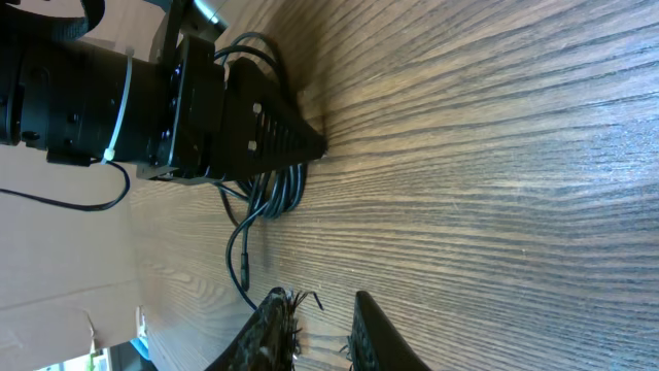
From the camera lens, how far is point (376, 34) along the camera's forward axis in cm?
19.1

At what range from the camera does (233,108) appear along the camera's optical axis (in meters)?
0.173

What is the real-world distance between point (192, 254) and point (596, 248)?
1.576ft

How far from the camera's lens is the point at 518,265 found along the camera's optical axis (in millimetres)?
142

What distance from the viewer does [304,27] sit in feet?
0.793

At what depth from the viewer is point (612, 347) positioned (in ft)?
0.393

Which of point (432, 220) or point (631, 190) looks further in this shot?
point (432, 220)

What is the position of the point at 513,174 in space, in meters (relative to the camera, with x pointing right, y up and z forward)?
(0.079, 0.004, 0.140)

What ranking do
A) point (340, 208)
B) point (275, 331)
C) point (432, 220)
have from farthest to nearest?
point (340, 208)
point (432, 220)
point (275, 331)

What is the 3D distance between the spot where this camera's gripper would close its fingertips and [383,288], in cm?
11.8

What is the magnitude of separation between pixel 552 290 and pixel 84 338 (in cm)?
98.9

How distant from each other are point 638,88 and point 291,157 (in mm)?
161

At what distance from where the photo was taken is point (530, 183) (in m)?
0.136

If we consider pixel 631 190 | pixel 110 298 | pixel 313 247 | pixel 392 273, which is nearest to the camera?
pixel 631 190

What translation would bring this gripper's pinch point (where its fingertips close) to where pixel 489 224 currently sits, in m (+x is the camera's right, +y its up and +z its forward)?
(0.074, 0.017, 0.056)

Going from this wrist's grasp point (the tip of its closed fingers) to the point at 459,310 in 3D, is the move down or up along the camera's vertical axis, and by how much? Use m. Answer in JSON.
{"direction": "down", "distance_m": 0.028}

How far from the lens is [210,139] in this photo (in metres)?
0.168

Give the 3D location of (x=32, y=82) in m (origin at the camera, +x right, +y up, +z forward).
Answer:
(-0.123, 0.042, 0.138)

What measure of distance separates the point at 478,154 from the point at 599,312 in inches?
2.94

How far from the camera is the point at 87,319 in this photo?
2.610 feet

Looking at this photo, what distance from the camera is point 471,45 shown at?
15.0 cm

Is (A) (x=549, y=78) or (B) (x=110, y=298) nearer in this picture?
(A) (x=549, y=78)

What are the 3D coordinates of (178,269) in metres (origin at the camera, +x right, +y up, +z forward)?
(-0.248, -0.143, 0.558)

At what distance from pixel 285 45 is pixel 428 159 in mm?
157

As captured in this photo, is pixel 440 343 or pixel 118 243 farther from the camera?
pixel 118 243

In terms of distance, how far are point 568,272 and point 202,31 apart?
223 millimetres

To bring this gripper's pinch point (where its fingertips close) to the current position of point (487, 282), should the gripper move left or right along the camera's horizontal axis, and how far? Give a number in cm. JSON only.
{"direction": "right", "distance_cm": 7.4}
